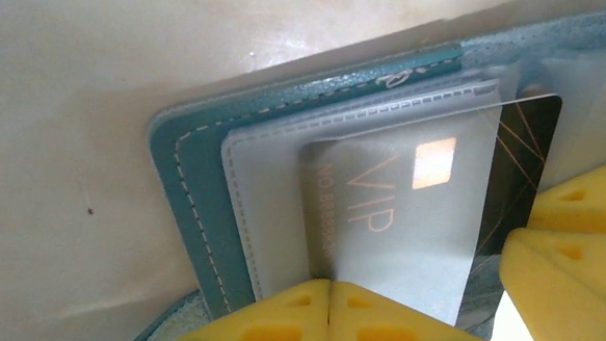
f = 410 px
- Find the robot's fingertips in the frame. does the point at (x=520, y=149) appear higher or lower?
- higher
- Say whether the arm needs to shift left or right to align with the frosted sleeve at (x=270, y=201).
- left
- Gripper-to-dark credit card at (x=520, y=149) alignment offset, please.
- right 0.041 m, up 0.034 m
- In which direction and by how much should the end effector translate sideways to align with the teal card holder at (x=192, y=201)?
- left 0.024 m
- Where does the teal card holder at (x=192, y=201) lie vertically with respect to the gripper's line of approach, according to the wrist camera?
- up 0.033 m
